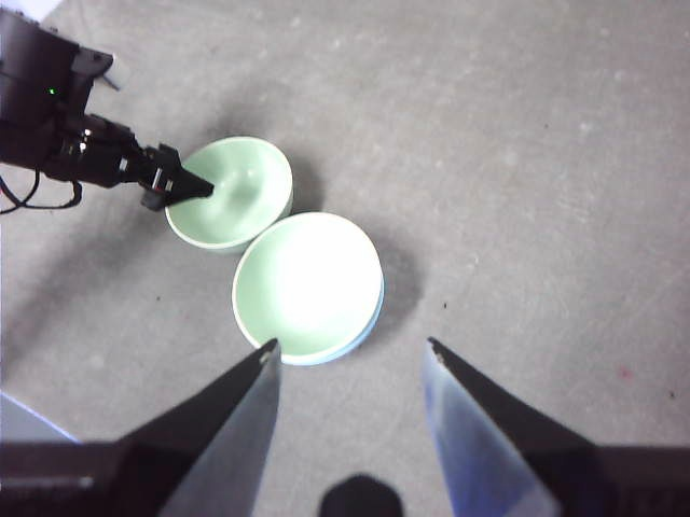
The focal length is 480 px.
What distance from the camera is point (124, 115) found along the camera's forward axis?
2.152ft

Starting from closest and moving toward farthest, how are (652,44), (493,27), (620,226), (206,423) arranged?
(206,423) < (620,226) < (652,44) < (493,27)

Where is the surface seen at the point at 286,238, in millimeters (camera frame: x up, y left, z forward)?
(18, 64, 462)

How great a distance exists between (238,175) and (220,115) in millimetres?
129

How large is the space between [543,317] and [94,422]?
0.436 metres

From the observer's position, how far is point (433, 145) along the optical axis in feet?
1.801

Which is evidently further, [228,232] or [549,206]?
[228,232]

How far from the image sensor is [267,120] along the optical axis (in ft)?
2.001

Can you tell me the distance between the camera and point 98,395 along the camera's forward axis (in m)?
0.483

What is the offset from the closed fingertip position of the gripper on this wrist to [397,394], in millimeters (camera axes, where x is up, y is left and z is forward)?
(-98, -39, 303)

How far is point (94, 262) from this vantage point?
55.7 centimetres

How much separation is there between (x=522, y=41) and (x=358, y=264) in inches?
14.49

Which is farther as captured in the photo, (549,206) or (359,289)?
(549,206)

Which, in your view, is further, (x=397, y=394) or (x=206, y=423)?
(x=397, y=394)

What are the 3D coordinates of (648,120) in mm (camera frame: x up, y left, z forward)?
(145, -311, 515)

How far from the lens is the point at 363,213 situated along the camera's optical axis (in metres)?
0.525

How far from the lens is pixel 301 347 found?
1.405 feet

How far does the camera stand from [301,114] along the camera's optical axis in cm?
60.5

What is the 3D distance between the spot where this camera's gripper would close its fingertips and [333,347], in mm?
277

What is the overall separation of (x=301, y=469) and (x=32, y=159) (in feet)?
1.090

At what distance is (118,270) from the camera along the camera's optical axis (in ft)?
1.793

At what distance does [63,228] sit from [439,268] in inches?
17.69

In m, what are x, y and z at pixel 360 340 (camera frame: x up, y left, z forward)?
(-0.073, -0.006, 0.418)

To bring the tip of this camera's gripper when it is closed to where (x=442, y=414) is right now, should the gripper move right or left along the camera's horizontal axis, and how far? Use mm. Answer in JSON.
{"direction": "right", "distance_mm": 21}

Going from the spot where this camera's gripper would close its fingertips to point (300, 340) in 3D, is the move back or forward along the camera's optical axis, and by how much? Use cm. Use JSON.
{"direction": "forward", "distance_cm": 30.5}

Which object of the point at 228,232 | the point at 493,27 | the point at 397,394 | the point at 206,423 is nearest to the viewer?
the point at 206,423

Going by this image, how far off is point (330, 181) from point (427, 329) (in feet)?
0.673
